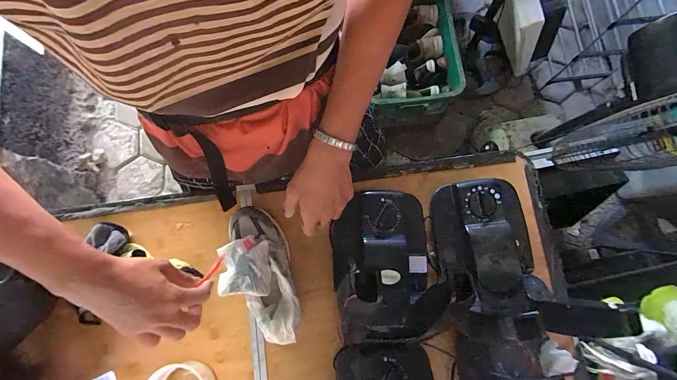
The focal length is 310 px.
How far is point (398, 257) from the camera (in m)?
0.528
